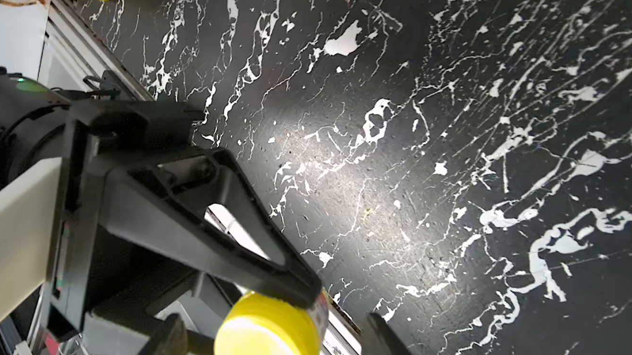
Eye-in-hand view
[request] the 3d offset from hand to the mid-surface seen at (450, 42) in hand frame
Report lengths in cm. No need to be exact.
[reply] 15 to the right, 4 up, 22 forward
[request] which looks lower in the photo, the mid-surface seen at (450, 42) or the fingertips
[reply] the fingertips
